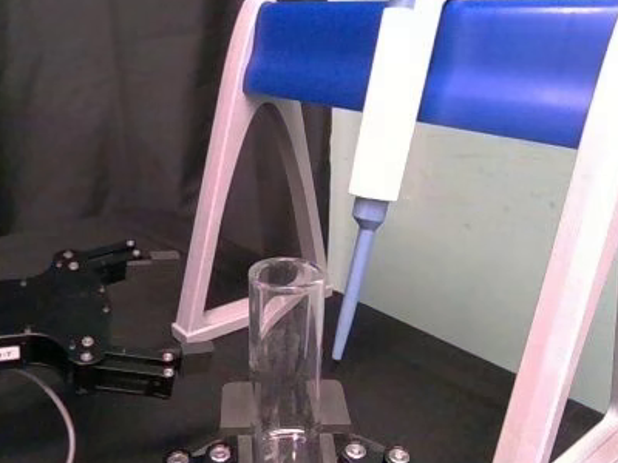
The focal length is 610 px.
[request] Is the point at <450, 351> more distant from the camera than 20 centimetres? (Y/N)
[reply] Y
[request] the point at <422, 371> further from lens than the point at <5, 334>
(Y/N)
[reply] Y
[request] in the picture how much farther away the point at <424, 133> is than the point at <3, 315>
[reply] About 55.6 centimetres
[request] Estimate depth: the point at <374, 98>.
[reply] About 33.1 centimetres
[request] Where along the depth axis is the point at <464, 22>, counting from the camera?
[reply] About 33.1 centimetres
